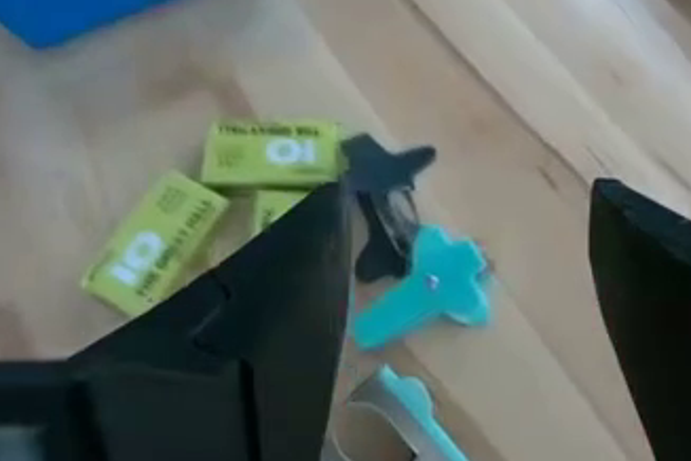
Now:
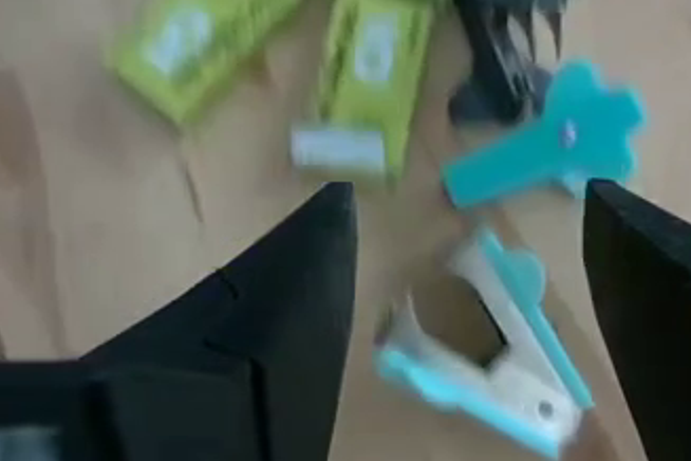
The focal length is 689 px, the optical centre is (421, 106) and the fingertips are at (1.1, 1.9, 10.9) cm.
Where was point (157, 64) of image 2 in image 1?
[123, 278]
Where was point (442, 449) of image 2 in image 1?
out of view
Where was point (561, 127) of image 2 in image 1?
[426, 277]
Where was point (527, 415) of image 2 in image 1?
out of view
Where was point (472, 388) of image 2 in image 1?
out of view
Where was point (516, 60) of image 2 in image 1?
[396, 225]
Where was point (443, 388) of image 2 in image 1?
out of view
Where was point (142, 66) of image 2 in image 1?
[111, 282]
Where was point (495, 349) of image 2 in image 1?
out of view
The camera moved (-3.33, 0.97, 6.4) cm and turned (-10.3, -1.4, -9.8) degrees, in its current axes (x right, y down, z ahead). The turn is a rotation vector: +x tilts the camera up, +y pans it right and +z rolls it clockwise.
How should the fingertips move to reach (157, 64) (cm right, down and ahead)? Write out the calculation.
Same point in image 1: (123, 278)
Lens distortion: small
Without the rotation = (123, 278) rotated by (10.3, 1.4, 9.8) degrees = (135, 101)
Disparity in y = 101 − 64 = 37 px
Pixels from centre = 101 − 106 = -5 px
Depth = (focal length × move down − pixels from centre × move ahead) / disparity = (689 × 0.97 − (-5) × 6.4) / 37 = (668.33 − (-32)) / 37 = 700.33 / 37 = 18.9 cm
Right of the camera = (x − centre x) × depth / focal length = (157 − 421) × 18.9 / 689 = -7.2 cm
Down from the camera = (y − centre y) × depth / focal length = (64 − 106) × 18.9 / 689 = -1.2 cm
Offset = (right, down, depth) − fingertips = (-7.2, -1.2, 18.9) − (1.1, 1.9, 10.9) = (-8.3, -3.1, 8.0) cm
If I closed now, would that point be between the fingertips? no
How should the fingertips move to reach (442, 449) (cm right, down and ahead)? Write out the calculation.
Same point in image 1: out of view, so can't triangulate
Estimated depth ≈ 17.2 cm
Right of the camera = (x − centre x) × depth / focal length = (442 − 421) × 17.2 / 689 = 0.5 cm
Down from the camera = (y − centre y) × depth / focal length = (449 − 106) × 17.2 / 689 = 8.6 cm
Offset = (right, down, depth) − fingertips = (0.5, 8.6, 17.2) − (1.1, 1.9, 10.9) = (-0.6, 6.7, 6.3) cm
If I closed now, would that point be between the fingertips? no
